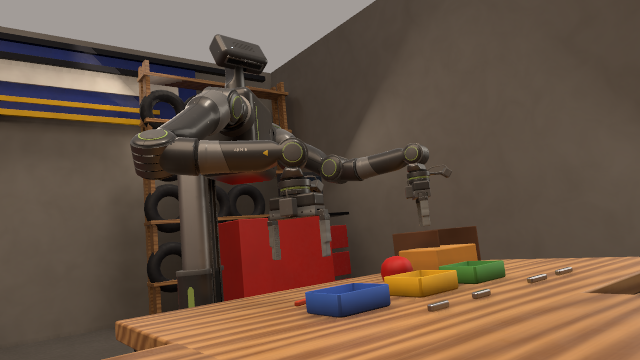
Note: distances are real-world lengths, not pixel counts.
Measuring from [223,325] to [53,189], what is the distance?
6.432 meters

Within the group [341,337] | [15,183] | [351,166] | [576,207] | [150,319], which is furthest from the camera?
[15,183]

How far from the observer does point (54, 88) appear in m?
6.125

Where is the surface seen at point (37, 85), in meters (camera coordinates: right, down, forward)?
(-3.887, -1.300, 6.005)

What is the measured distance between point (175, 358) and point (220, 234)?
4.463 m

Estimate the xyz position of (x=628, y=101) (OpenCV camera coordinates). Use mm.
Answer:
(2716, -691, 3842)

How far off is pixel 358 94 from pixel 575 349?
6380 mm

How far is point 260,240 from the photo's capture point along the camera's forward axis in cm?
465.7

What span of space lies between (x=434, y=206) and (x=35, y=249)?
5.309 meters

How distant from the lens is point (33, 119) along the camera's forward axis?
6092 mm

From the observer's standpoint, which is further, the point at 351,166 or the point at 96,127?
the point at 96,127

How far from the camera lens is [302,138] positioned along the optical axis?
25.571ft

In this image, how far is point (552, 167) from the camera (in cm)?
435.7

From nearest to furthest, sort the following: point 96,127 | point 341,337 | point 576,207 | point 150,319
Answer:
point 341,337 < point 150,319 < point 576,207 < point 96,127

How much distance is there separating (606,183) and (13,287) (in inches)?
272.57

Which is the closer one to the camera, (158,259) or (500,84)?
(500,84)

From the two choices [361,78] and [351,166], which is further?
[361,78]

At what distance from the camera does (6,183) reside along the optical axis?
578.6 cm

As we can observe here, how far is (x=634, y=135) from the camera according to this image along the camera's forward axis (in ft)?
12.489

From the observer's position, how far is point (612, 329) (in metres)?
0.481

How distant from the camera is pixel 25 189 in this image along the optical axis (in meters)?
5.902

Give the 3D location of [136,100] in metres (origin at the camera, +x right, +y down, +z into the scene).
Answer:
(-2.852, -1.236, 6.785)

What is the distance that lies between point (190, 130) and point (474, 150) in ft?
14.952
